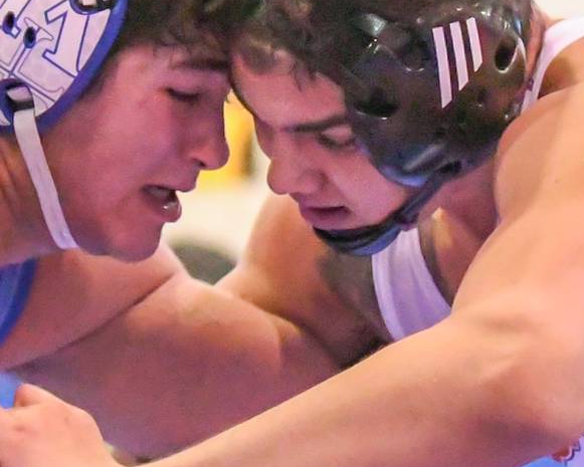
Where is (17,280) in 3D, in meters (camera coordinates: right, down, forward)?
(-0.38, 0.07, 4.77)

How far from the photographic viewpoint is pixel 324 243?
4.95 m

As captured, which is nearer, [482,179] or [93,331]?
[482,179]

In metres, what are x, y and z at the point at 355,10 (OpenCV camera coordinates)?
(0.07, -0.24, 3.69)

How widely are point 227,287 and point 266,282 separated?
83 mm

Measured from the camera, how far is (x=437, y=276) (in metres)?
4.64

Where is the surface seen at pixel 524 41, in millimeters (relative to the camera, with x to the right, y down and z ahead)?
(258, -213, 3846)

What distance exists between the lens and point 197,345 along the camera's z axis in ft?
17.3

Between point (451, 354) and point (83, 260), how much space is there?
1992 mm

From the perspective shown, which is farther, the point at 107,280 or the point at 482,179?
the point at 107,280

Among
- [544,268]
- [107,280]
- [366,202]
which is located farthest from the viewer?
[107,280]

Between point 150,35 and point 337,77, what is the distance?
599 millimetres

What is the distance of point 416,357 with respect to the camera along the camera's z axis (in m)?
3.17

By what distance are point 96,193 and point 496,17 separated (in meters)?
0.89

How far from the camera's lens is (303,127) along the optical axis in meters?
3.90

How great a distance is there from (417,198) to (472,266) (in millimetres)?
698

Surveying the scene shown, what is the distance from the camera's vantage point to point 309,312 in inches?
210

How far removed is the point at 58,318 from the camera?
5044 millimetres

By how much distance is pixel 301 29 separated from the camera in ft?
12.4

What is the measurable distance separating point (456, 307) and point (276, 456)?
22 centimetres

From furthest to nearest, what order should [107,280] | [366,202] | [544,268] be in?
[107,280], [366,202], [544,268]

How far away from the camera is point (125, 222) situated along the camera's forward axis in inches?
179

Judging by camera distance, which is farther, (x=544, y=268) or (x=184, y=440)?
(x=184, y=440)
